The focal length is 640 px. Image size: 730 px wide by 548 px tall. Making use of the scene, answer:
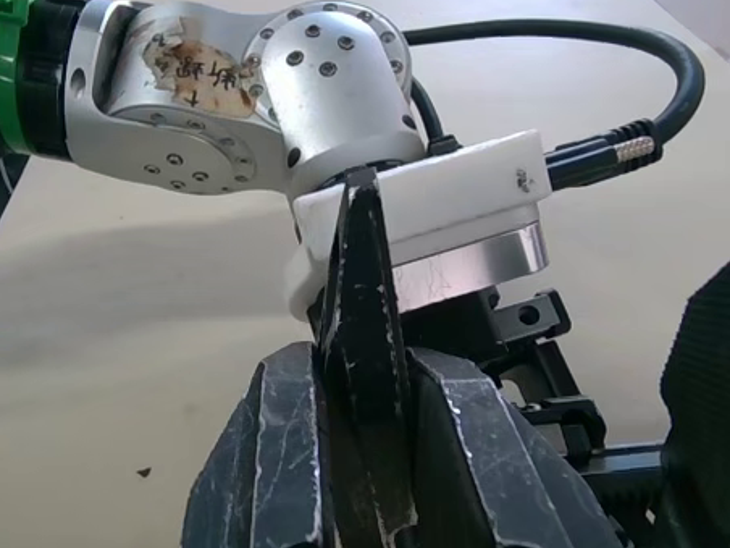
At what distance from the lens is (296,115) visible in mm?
195

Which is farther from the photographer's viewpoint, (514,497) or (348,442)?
(348,442)

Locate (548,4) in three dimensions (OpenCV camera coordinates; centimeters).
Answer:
(11.4, -16.8, 40.4)

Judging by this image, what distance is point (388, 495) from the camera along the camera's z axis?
0.296 feet

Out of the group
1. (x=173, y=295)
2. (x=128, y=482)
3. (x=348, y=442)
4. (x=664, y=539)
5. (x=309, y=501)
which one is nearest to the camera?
(x=309, y=501)

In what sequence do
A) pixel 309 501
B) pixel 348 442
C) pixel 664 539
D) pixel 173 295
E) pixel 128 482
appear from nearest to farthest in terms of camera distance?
pixel 309 501
pixel 348 442
pixel 664 539
pixel 128 482
pixel 173 295

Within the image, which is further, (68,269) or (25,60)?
(68,269)

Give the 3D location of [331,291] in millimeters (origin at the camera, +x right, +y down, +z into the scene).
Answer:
(-5, 2, 88)

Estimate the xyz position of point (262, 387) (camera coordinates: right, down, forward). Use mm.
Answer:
(-13, 14, 78)

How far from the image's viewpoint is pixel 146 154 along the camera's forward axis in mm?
218

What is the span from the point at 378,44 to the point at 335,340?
150 millimetres

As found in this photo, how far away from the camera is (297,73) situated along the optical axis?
0.657 ft

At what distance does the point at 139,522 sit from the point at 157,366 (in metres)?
0.061

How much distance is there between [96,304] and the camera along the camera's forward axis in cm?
25.7

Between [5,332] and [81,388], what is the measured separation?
2.10 inches

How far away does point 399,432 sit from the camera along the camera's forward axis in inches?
3.40

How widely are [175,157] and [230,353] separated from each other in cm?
7.4

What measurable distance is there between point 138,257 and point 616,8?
31.3 cm

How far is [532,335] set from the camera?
16.1 cm

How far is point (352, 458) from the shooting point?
87 millimetres

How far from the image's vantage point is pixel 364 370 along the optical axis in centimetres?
8.4

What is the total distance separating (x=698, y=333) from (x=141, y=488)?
0.167 metres

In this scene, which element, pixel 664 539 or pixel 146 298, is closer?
pixel 664 539
